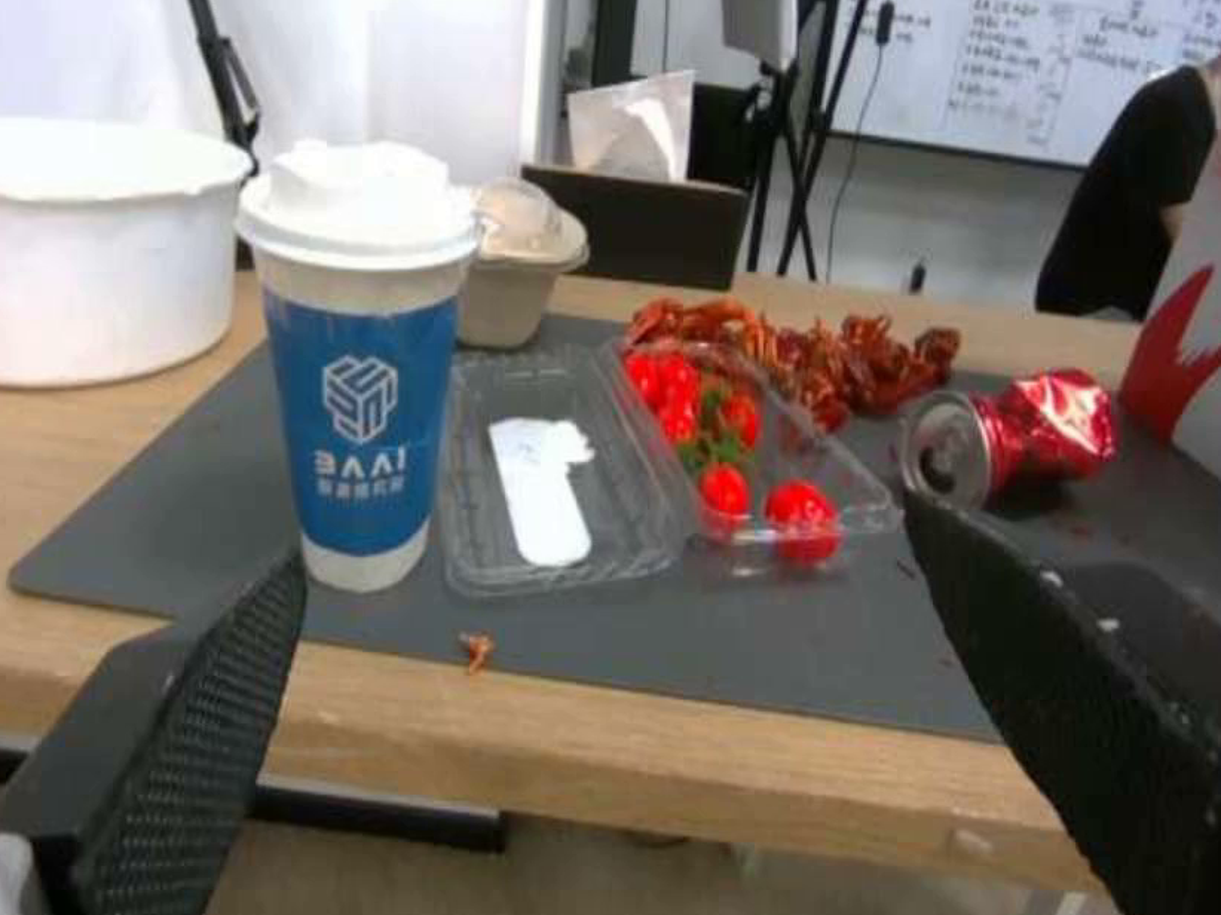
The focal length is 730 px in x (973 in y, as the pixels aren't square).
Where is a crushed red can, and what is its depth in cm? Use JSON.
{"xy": [1043, 431], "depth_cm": 40.7}
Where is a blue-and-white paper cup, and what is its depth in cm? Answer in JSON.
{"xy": [360, 233], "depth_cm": 24.1}
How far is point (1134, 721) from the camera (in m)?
0.08
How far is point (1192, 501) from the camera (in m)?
0.46
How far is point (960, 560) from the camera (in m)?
0.11
